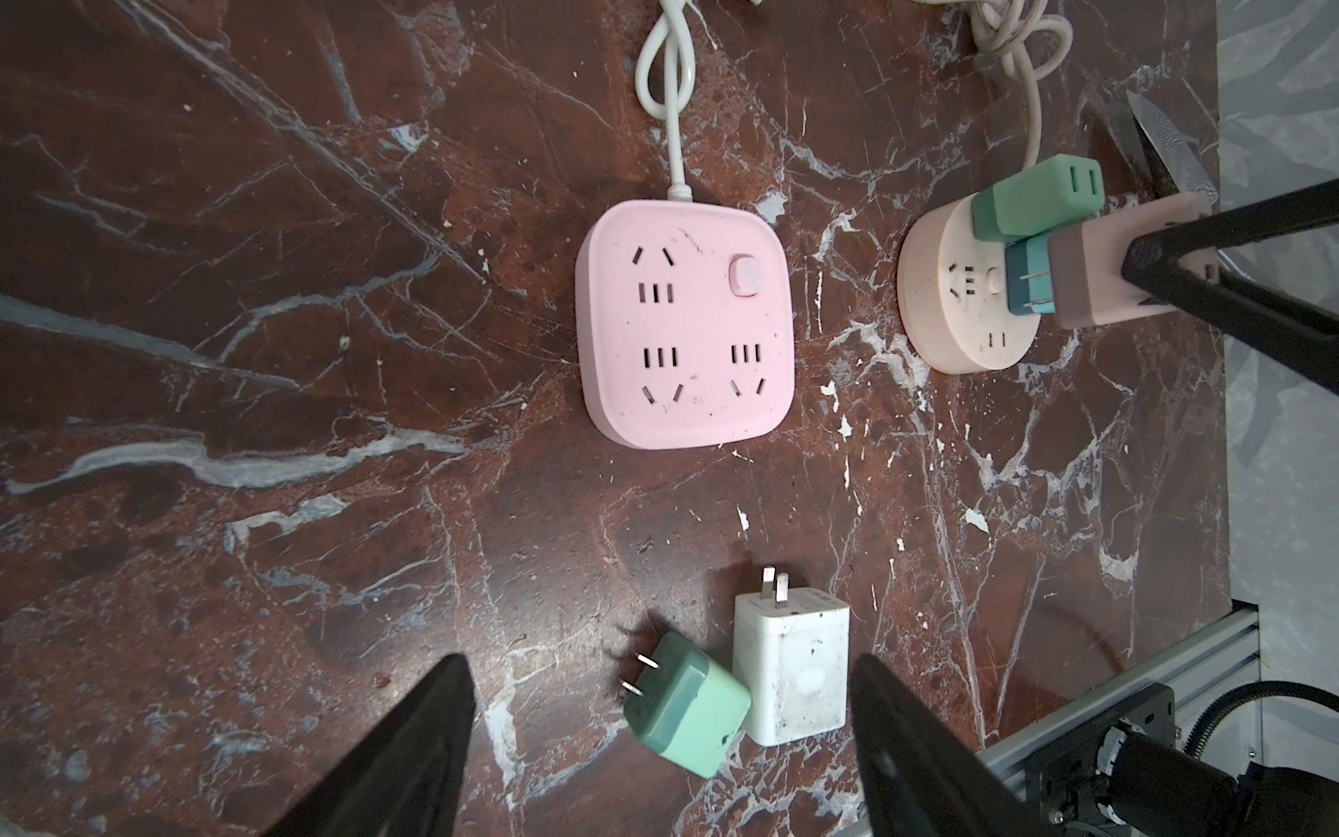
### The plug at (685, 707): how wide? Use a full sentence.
A grasp on the plug at (685, 707) requires a jaw opening of about 5.0 centimeters.

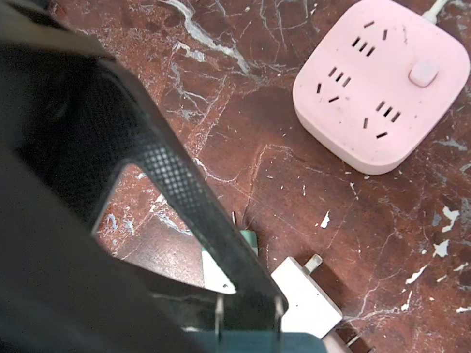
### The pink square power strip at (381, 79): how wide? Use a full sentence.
A grasp on the pink square power strip at (381, 79) requires a jaw opening of about 9.8 centimeters.

